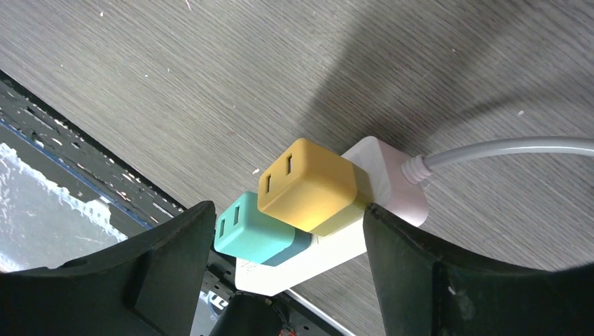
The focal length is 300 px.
Prompt: Camera-wise, the teal plug near (x=252, y=227) or the yellow plug near (x=308, y=182), which is closer?
Response: The yellow plug.

Prompt: How far from the camera would you say the white power strip near (x=329, y=252) is?
Response: 6.7 in.

Prompt: Work out how far the teal plug near (x=252, y=227) is from the yellow plug near (x=308, y=182).
Response: 1.9 in.

Prompt: Which is at less depth: pixel (x=284, y=179) or pixel (x=276, y=319)?
Response: Pixel (x=284, y=179).

